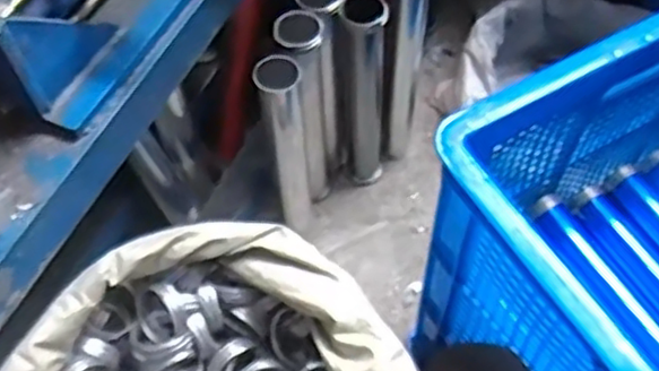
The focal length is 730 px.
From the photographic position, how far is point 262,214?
1.040 meters

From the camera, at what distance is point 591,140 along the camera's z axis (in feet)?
2.880

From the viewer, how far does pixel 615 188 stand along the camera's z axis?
913 mm

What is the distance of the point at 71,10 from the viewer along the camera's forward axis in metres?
0.636

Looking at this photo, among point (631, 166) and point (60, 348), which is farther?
point (631, 166)

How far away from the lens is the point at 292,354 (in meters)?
0.710

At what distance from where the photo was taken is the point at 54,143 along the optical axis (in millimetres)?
610

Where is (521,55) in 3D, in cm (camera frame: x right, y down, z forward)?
(33.8, -22.7, 126.2)

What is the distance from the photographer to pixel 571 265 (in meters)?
0.814

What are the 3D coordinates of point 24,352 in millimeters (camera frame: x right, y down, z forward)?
(-247, 136, 607)

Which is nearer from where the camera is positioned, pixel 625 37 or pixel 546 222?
pixel 625 37

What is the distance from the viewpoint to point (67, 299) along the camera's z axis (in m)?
0.621

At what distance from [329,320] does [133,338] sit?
183 mm

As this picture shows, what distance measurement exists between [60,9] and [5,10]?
63 millimetres

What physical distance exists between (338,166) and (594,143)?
1.359ft

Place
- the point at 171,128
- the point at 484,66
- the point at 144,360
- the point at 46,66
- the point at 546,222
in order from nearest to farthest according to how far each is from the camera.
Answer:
the point at 46,66
the point at 144,360
the point at 546,222
the point at 171,128
the point at 484,66

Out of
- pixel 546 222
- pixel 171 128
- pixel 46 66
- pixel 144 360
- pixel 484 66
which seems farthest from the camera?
pixel 484 66

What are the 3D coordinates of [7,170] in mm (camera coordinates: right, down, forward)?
(-256, -12, 596)

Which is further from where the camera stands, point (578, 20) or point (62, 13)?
point (578, 20)

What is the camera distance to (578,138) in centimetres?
88.4

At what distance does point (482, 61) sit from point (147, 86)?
2.091 ft

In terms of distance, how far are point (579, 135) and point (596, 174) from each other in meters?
0.061

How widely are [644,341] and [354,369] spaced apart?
34.5cm
